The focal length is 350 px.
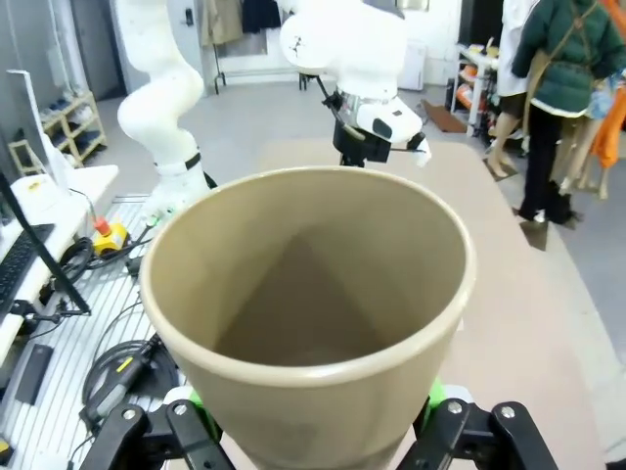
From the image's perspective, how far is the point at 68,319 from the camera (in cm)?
69.1

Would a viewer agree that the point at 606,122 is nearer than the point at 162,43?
No

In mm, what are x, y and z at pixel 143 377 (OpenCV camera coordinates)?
(-325, 245, 589)

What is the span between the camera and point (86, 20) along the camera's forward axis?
3276 millimetres

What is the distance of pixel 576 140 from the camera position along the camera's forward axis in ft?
5.363

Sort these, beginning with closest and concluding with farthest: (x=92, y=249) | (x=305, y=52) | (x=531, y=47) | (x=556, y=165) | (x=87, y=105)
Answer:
1. (x=305, y=52)
2. (x=92, y=249)
3. (x=531, y=47)
4. (x=556, y=165)
5. (x=87, y=105)

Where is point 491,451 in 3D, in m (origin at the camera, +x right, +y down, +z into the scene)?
(0.056, 0.065, 0.090)

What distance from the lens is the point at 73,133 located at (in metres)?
2.496

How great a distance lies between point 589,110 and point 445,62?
2439 millimetres

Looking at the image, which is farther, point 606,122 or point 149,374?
point 606,122

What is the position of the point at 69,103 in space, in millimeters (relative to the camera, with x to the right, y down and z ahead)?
(-2177, -1288, 2437)

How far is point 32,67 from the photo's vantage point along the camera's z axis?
2.037 metres

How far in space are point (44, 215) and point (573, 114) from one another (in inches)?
88.31

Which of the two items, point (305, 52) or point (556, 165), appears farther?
point (556, 165)

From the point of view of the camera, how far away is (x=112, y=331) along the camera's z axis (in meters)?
0.673

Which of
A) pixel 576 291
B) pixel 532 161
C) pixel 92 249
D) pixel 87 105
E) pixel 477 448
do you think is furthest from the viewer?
pixel 87 105

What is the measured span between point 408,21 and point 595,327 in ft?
11.233

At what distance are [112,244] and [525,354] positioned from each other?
913 millimetres

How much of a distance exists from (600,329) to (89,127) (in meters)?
4.439

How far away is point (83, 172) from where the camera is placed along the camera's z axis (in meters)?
1.056

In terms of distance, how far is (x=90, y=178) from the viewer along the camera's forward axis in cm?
102.4

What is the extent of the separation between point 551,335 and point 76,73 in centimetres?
504.4

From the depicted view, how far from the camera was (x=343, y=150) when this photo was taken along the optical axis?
502mm
